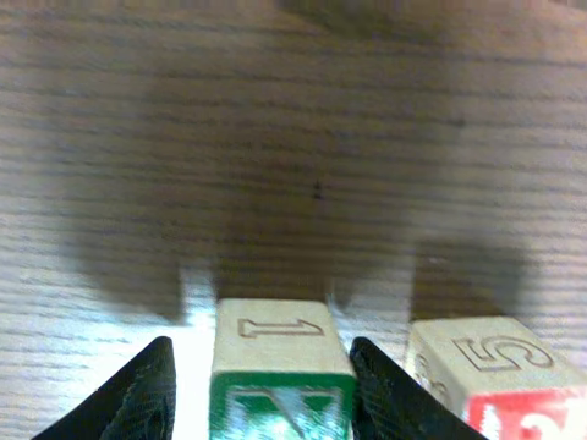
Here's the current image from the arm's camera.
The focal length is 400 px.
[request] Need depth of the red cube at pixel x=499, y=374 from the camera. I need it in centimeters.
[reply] 9.1 centimeters
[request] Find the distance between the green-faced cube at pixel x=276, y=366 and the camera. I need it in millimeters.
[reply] 77 millimeters
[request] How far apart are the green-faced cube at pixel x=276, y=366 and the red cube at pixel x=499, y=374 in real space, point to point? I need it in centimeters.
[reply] 5.1 centimeters
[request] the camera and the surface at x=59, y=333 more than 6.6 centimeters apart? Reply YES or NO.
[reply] YES
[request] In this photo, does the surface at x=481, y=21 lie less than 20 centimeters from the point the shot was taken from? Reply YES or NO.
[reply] YES
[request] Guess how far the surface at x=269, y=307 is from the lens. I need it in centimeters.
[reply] 9.9 centimeters
